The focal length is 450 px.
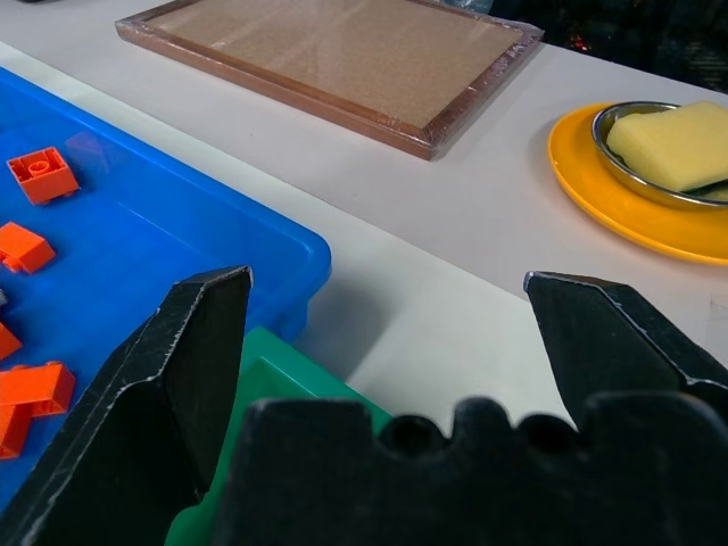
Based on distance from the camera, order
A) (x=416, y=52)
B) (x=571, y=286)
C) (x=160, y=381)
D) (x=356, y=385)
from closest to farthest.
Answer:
(x=160, y=381)
(x=571, y=286)
(x=356, y=385)
(x=416, y=52)

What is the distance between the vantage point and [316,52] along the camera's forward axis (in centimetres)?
45.7

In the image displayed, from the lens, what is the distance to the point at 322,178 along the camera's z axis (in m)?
0.349

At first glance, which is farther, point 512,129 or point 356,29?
point 356,29

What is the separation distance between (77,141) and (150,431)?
30.8 cm

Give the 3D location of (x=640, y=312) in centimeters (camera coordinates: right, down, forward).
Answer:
(4.3, 0.6, 6.8)

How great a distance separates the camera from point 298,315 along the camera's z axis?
0.736 ft

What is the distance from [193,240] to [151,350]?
23.8 centimetres

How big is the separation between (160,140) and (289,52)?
0.172 m

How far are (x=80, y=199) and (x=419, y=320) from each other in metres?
0.256

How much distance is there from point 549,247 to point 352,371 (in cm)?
17.2

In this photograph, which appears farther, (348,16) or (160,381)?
(348,16)

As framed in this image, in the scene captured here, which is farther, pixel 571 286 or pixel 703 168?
pixel 703 168

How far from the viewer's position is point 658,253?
31.2 cm

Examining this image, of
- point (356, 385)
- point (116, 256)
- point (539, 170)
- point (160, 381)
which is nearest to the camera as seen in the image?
point (160, 381)

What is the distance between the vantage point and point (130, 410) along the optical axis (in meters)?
0.058

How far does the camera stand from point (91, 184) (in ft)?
1.082

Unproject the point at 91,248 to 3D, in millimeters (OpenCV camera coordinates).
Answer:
(-172, -15, 288)

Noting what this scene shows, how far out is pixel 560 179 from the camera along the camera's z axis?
335 millimetres

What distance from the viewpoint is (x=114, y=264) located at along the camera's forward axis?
27.9 centimetres

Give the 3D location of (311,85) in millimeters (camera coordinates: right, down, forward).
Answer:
(-44, -173, 416)

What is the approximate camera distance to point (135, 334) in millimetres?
66
